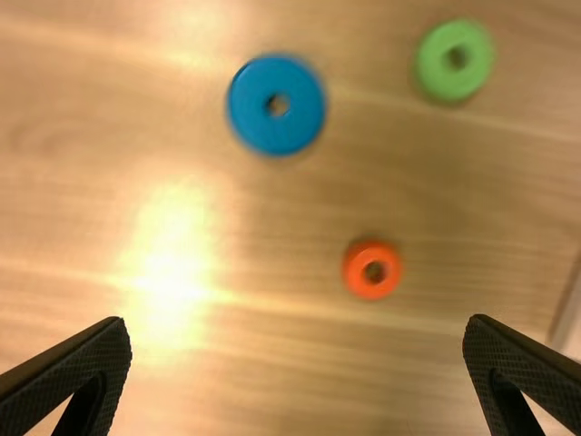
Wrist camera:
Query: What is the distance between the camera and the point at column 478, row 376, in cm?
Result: 7.6 cm
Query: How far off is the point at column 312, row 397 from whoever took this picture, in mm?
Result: 280 mm
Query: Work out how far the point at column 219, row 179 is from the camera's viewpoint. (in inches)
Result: 10.0 in
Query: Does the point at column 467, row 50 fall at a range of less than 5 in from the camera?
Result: No
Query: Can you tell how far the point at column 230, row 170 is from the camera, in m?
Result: 0.254 m
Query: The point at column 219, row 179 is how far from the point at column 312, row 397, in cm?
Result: 18.5 cm
